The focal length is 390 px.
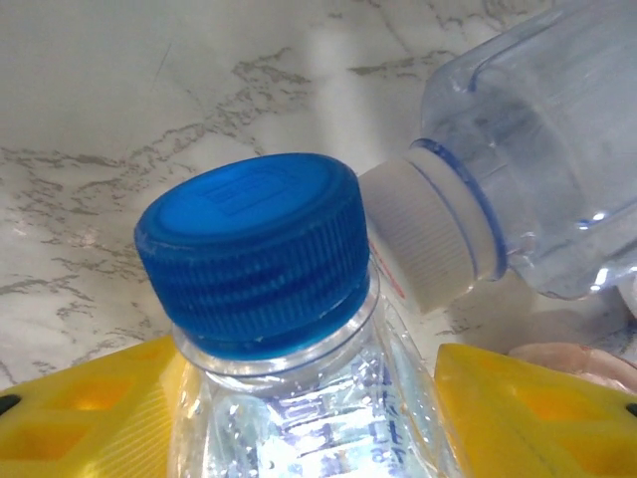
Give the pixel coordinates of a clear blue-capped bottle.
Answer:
(254, 244)

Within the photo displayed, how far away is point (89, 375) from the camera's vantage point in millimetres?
71

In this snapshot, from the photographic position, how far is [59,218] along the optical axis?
8.9 centimetres

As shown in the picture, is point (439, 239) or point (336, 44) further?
point (336, 44)

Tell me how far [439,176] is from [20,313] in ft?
0.34

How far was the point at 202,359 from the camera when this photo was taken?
0.07 metres

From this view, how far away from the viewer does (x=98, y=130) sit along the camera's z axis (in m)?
0.08

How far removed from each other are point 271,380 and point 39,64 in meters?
0.08

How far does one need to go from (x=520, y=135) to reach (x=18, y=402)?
0.307ft

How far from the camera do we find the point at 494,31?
3.84 inches

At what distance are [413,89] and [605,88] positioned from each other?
4.4cm

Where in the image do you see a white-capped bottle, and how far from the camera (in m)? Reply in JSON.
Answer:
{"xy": [537, 129], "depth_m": 0.063}

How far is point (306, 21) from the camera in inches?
3.39

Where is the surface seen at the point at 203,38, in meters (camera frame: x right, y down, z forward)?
(-0.024, -0.042, 0.083)

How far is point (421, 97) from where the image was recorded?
9.9cm

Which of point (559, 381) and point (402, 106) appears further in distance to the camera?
point (402, 106)

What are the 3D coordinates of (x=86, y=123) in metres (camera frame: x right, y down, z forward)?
(-0.050, -0.024, 0.083)

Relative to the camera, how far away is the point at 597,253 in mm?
69

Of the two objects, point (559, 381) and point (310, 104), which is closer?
point (559, 381)
